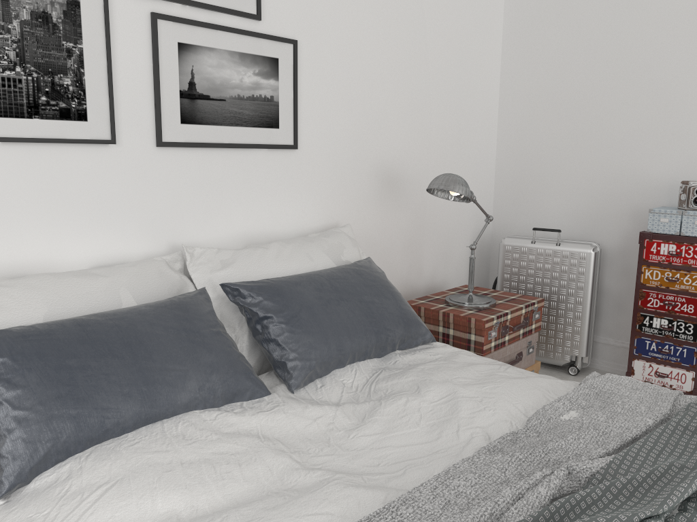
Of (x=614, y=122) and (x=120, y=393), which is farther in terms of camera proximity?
(x=614, y=122)

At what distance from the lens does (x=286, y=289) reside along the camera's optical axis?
7.32ft

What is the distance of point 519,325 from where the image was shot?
3146mm

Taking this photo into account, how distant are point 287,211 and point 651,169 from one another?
219 centimetres

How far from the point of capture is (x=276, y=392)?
197 centimetres

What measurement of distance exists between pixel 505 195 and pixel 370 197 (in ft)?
4.38

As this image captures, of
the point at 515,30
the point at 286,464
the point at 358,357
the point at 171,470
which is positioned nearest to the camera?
the point at 171,470

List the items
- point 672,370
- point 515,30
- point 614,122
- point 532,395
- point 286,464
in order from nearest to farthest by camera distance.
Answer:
point 286,464 → point 532,395 → point 672,370 → point 614,122 → point 515,30

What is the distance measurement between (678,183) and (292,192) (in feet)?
7.31

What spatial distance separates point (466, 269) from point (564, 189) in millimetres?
814

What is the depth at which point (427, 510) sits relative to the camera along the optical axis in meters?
1.33

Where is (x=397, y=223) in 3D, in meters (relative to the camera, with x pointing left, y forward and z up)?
(-0.28, 3.47, 0.22)

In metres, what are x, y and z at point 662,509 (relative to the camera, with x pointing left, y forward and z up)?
(-0.67, 1.29, -0.53)

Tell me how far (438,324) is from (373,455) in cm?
148

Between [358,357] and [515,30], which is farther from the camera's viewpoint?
[515,30]

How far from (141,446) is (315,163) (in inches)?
67.6

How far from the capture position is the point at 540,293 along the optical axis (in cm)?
377

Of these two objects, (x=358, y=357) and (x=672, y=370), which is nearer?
(x=358, y=357)

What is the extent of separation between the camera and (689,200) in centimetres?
322

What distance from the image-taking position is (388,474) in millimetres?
1603

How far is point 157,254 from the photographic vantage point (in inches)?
93.2

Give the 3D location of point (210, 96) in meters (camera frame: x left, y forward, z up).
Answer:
(0.56, 2.44, 0.67)

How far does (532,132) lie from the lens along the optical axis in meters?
3.99
